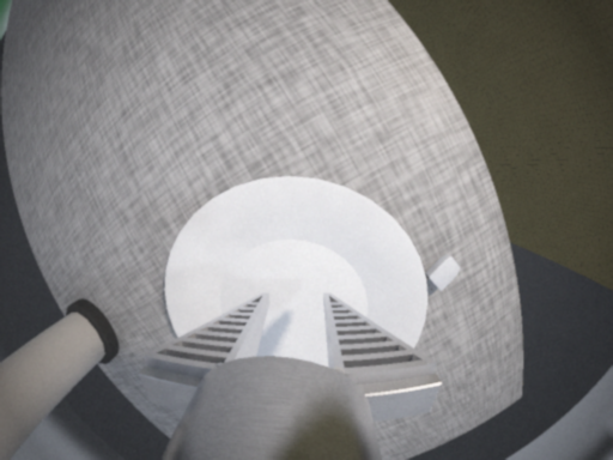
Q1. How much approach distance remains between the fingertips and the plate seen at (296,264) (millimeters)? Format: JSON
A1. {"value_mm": 37}

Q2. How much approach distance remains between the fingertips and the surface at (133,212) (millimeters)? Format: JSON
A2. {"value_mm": 44}

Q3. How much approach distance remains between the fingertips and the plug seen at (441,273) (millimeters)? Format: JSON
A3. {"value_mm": 28}

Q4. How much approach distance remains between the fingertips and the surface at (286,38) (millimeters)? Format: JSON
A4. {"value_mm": 35}

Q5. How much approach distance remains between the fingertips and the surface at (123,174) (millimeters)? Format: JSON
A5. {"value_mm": 43}

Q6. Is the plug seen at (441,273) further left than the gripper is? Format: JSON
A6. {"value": false}

